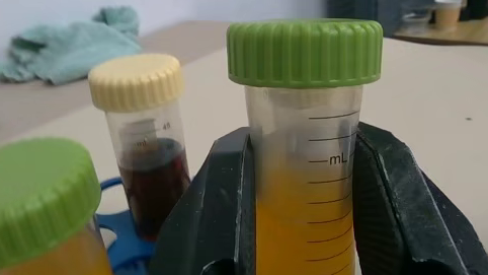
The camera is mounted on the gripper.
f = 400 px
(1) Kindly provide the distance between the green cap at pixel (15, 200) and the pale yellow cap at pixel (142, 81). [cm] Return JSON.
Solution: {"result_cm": 6.6}
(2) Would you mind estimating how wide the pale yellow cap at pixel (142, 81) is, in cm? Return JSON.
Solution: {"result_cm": 3.3}
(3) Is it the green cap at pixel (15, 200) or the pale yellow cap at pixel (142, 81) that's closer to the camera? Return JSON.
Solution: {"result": "green cap"}
